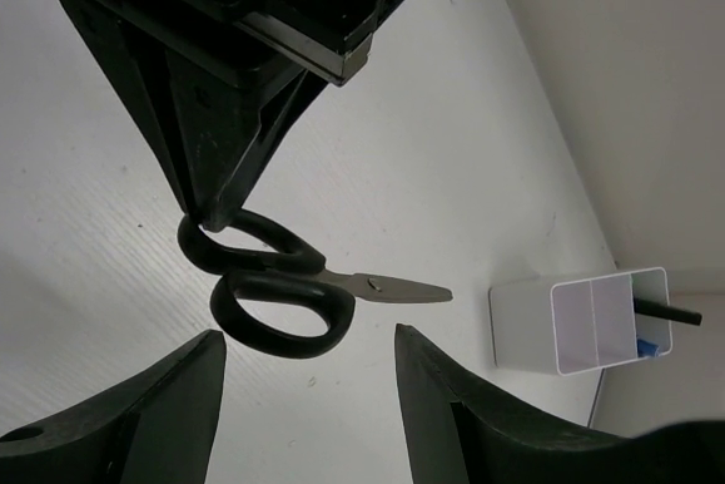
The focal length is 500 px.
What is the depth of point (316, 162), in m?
0.385
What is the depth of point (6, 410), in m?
0.241
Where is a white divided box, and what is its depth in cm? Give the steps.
Pixel: (565, 326)
Edge pixels: (493, 331), (652, 317)
Apparent size = √((652 − 493)² + (331 − 317)²) = 160 px
Actual size ≈ 18.4 cm
Depth = focal length × actual size ÷ apparent size = 500 × 18.4 ÷ 160 = 57.5 cm
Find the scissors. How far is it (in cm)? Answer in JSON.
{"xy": [287, 276], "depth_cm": 16.4}
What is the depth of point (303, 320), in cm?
37.0
